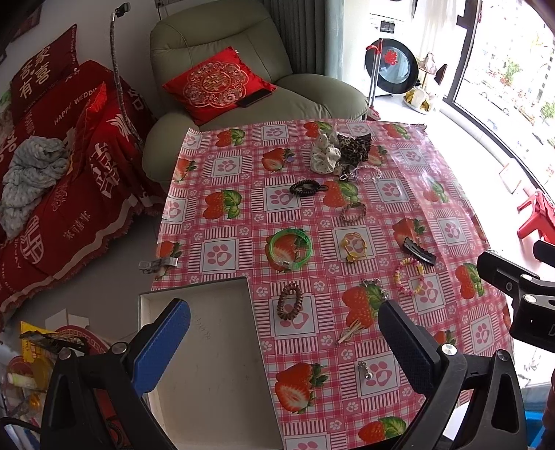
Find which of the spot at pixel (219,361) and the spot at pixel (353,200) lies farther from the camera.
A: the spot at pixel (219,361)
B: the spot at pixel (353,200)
B

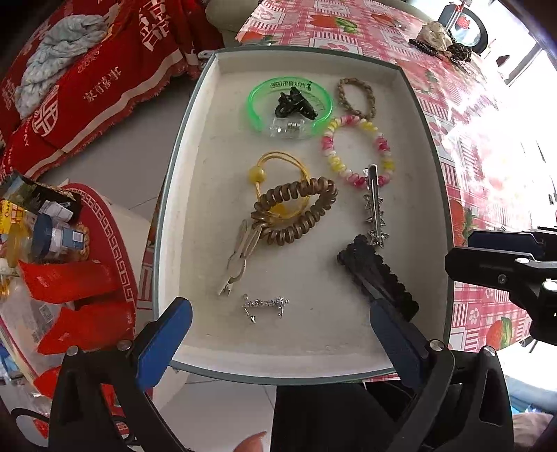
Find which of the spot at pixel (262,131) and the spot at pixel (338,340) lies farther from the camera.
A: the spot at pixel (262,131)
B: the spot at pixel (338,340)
A

